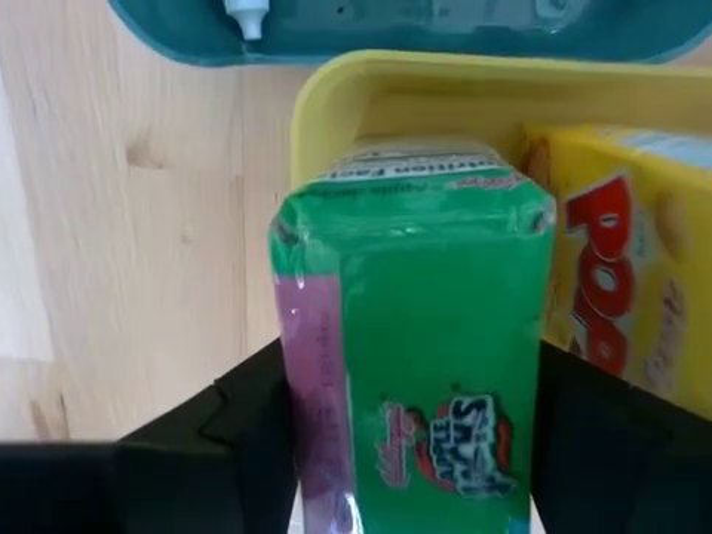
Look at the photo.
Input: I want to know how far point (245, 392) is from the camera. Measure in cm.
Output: Roughly 7.2 centimetres
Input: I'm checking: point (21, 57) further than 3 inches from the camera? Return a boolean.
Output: True
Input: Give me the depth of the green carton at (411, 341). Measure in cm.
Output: Roughly 7.1 centimetres
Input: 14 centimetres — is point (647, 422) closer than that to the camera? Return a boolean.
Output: True
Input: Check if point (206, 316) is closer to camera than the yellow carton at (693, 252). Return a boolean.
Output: False
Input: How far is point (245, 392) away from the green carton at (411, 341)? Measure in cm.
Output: Roughly 2.6 centimetres
